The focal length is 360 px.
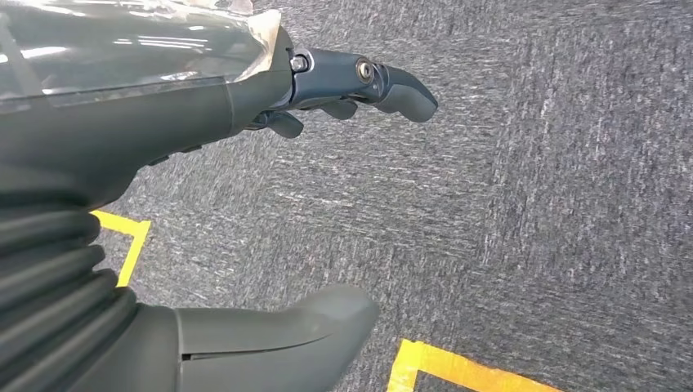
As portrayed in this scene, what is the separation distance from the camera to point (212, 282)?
1.738 ft

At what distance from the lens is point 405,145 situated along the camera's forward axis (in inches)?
20.57

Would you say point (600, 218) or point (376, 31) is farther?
point (376, 31)

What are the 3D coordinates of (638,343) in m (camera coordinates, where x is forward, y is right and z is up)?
(0.377, 0.314, -0.156)

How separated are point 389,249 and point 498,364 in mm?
184

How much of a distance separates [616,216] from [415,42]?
0.381 metres

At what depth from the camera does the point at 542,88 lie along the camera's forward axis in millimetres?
496

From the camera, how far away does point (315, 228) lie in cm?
51.5

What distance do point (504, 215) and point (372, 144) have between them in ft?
0.691

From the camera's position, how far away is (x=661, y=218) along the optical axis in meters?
0.408

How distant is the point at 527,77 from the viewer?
506 millimetres

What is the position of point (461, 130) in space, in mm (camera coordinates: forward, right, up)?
(508, 165, 98)

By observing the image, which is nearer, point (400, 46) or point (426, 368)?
point (426, 368)

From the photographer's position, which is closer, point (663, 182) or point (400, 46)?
point (663, 182)

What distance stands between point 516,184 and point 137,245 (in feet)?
1.959

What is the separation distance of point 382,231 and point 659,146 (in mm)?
359

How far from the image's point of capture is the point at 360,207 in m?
0.509

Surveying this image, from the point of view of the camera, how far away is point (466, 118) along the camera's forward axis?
51.2 centimetres

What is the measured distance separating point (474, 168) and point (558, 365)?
25.3cm

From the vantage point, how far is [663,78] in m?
0.457

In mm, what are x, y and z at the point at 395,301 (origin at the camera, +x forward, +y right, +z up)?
(454, 63, -132)
